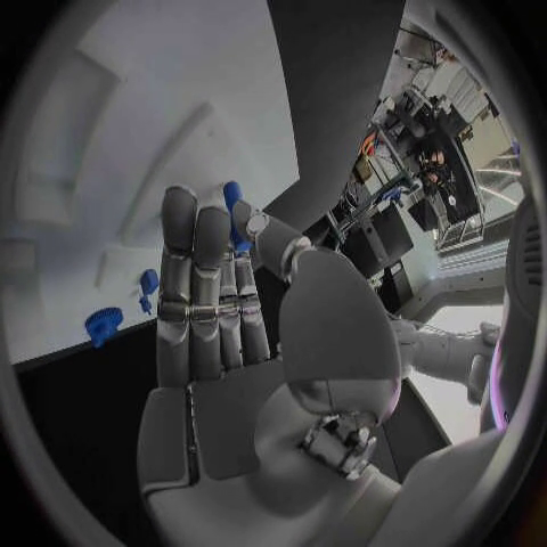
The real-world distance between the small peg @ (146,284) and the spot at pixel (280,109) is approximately 193 mm.
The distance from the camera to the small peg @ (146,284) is 141 mm.
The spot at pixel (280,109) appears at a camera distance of 97 mm.
